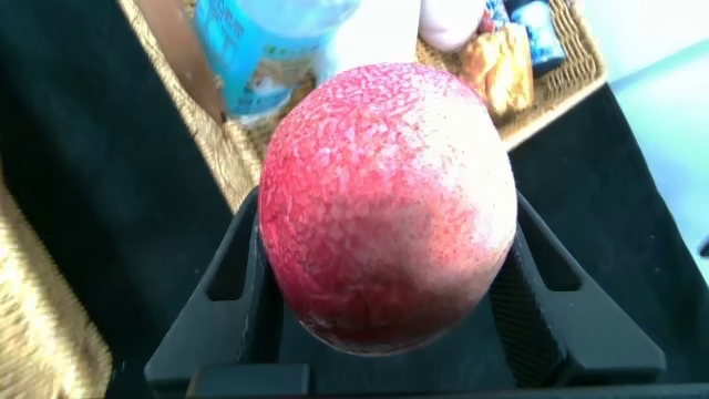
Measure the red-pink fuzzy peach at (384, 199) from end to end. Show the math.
Actual span ≈ 6.7 cm
Endpoints: (337, 74), (436, 335)
Span in pixels = √((436 − 337)² + (335 − 74)²) = 279 px
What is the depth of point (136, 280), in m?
0.20
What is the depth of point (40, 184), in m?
0.19
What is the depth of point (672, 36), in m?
0.44
